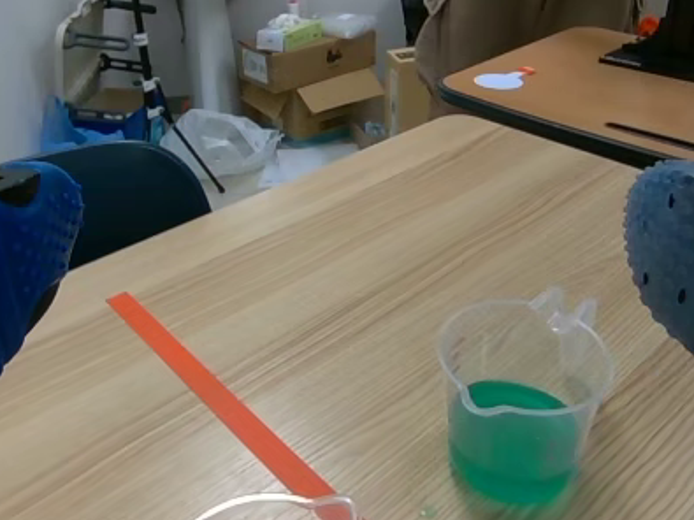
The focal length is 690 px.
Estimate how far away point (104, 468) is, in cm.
42.8
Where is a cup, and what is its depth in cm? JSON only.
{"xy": [526, 362], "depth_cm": 43.4}
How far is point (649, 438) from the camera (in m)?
0.430
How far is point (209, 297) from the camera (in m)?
0.583
